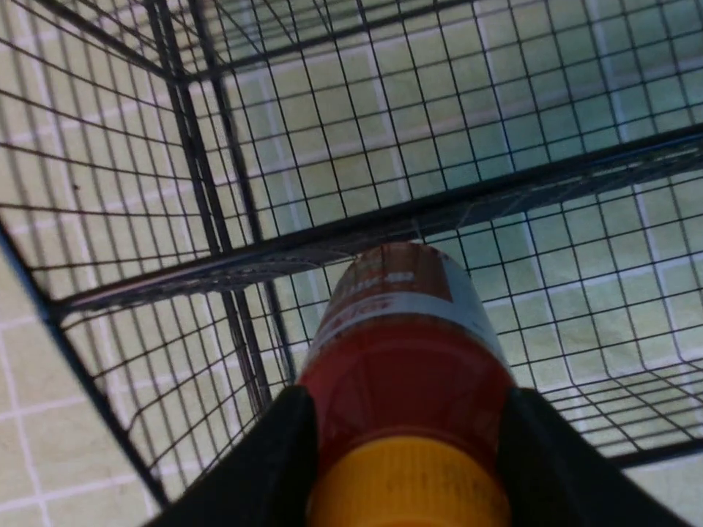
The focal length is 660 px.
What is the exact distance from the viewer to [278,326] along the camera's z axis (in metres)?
0.288

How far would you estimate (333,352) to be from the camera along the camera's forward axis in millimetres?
114

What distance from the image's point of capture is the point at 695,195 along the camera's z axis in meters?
0.267

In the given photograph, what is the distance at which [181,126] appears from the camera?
28.1 centimetres

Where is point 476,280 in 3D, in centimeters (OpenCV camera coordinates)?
(5.2, 0.7, 27.5)

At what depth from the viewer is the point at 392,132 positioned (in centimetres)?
28.1

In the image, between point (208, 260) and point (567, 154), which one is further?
point (567, 154)

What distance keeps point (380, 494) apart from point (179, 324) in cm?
21.2

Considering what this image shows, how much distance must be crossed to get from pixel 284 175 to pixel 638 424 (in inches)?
7.22

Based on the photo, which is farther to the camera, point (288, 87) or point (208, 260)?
point (288, 87)

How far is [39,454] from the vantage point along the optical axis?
0.304m

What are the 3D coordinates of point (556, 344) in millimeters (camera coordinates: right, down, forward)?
(85, 34, 270)

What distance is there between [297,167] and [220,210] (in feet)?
0.127

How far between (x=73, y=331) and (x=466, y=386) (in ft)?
0.790

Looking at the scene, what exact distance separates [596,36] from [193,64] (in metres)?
0.170

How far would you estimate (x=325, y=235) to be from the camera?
5.21 inches

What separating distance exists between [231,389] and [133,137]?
117 millimetres

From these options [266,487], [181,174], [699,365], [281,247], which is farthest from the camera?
[181,174]

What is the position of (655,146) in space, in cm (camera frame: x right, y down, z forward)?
(5.8, -2.3, 12.5)

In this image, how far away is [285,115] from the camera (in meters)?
0.287

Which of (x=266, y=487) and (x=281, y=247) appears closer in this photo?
(x=266, y=487)

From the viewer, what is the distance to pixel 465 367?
108 millimetres

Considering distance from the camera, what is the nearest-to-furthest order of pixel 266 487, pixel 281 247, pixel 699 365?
pixel 266 487 → pixel 281 247 → pixel 699 365
